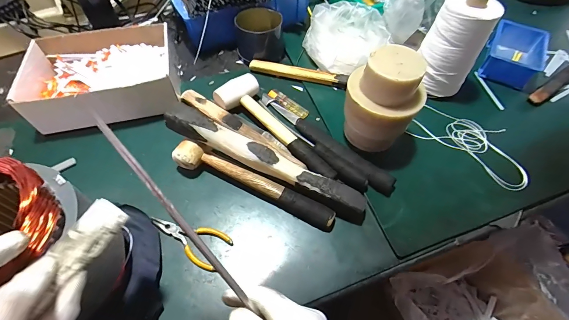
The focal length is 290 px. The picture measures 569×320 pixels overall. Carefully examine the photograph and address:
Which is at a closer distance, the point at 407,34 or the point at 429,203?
the point at 429,203

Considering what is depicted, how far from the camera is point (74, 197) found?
0.29m

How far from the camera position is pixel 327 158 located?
0.47 meters

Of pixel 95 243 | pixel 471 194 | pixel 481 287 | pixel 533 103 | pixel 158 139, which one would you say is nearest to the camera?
pixel 95 243

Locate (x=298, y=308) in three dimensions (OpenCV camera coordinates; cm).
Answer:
(1.2, 12.9, 25.2)

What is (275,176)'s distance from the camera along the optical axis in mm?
426

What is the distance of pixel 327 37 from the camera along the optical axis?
1.860 ft

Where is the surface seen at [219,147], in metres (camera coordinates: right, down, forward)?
(-0.098, -0.019, 0.438)

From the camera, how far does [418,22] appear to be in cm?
56.4

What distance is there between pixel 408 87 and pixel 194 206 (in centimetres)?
35.5

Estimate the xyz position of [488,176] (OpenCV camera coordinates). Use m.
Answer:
(0.331, 0.027, 0.474)

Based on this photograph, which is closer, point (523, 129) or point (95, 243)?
point (95, 243)

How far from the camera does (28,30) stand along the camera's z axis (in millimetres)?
613

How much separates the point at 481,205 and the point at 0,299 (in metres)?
0.56

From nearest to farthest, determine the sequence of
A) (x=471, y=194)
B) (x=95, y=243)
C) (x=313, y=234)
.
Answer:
(x=95, y=243) → (x=313, y=234) → (x=471, y=194)

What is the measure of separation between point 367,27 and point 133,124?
1.656 feet

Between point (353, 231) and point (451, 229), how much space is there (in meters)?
0.15

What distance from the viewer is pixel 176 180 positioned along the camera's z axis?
46.7 centimetres

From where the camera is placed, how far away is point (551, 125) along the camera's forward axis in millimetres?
556

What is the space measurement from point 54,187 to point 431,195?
1.630 ft

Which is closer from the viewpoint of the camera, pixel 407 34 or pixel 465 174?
pixel 465 174

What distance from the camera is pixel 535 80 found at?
0.61 m

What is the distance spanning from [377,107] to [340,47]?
0.20m
